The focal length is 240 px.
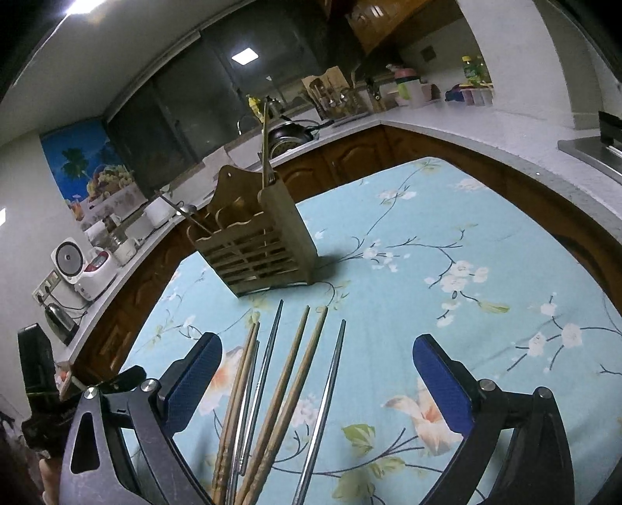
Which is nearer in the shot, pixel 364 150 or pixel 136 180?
pixel 364 150

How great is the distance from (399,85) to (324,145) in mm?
537

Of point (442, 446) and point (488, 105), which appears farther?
point (488, 105)

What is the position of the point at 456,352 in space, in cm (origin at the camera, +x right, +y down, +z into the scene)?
(11.1, 6.7, 15.5)

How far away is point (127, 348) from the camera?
795 mm

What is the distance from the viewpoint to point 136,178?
5.517 ft

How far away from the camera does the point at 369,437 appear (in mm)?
136

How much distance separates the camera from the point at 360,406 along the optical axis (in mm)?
160

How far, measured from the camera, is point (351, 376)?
7.24 inches

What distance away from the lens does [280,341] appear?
25.0 cm

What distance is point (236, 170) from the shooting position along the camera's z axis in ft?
0.943

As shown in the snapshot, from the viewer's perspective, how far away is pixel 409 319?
20.0cm

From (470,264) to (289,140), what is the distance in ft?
3.790

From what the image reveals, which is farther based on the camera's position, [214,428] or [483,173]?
[483,173]

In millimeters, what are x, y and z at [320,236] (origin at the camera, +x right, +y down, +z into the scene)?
(10, -49, 388)

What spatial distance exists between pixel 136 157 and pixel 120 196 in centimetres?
41.4

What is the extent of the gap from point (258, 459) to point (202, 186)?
1.902m
